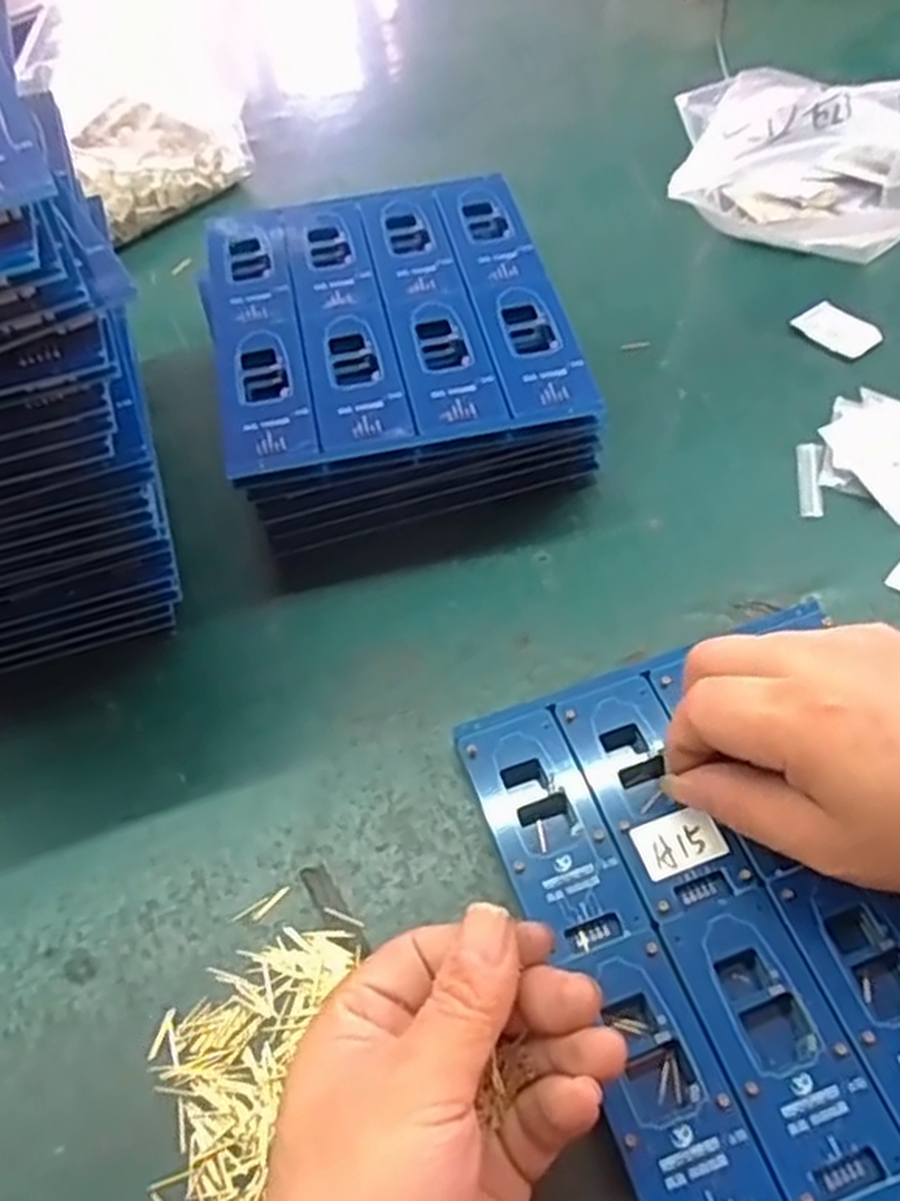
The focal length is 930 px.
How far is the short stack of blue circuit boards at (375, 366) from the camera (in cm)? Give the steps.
Edges: (224, 463), (594, 375)
Physical size ~ 19.1 cm
Size in pixels = sqrt((594 - 224)**2 + (463 - 375)**2) = 380 px
Distance = focal length * physical size / size in pixels = 930 * 19.1 / 380 = 46.7 cm
